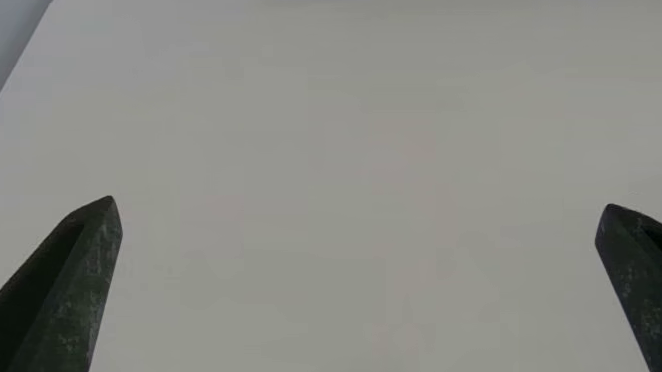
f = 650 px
shallower of the spot at x=69, y=69 and the spot at x=534, y=281 = The spot at x=534, y=281
the spot at x=154, y=169 to the spot at x=127, y=257 straight line = 0.06m
the spot at x=462, y=219 or the spot at x=154, y=169 nearer camera = The spot at x=462, y=219
